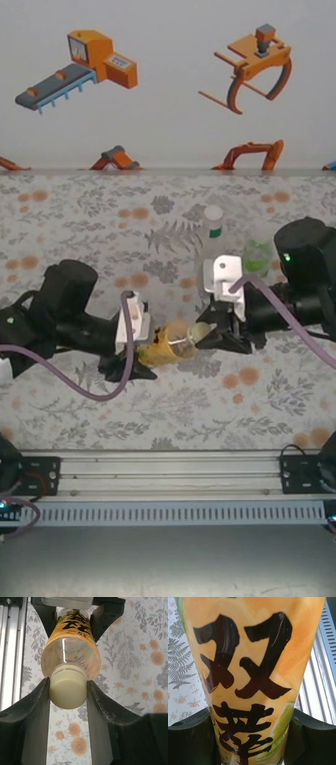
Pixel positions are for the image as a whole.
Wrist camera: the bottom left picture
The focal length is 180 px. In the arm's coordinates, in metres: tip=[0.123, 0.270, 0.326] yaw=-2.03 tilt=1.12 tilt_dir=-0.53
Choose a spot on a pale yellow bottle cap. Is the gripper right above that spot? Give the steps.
Pale yellow bottle cap: pixel (68, 688)
Going straight down, the gripper lands at: (69, 683)
Offset right in the image ≈ -0.002 m
Offset up in the image ≈ -0.007 m
Image right, in the arm's axes = (cos(yaw), sin(yaw)) = (cos(-2.03), sin(-2.03)) = (-0.443, -0.896)
Image up, in the arm's axes = (-sin(yaw), cos(yaw)) = (0.896, -0.443)
Move = offset right × image right + offset up × image up = -0.002 × (-0.443, -0.896) + (-0.007) × (0.896, -0.443) = (-0.005, 0.005) m
Target = tip + move = (0.123, 0.270) + (-0.005, 0.005) = (0.118, 0.275) m
Distance to move = √((-0.005)² + 0.005²) = 0.007 m
Lined up (within 0.02 m)? 0.007 < 0.02, so yes
